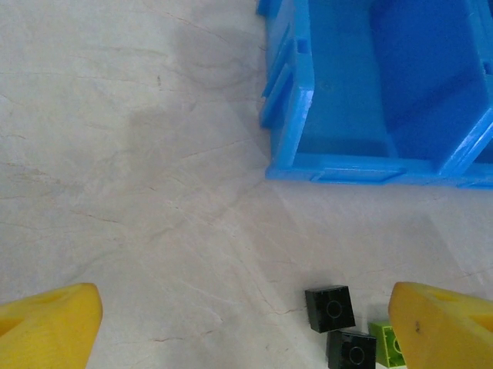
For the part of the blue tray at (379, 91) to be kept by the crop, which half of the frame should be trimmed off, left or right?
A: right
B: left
B: left
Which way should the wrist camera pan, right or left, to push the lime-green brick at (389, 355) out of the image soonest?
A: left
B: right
A: left
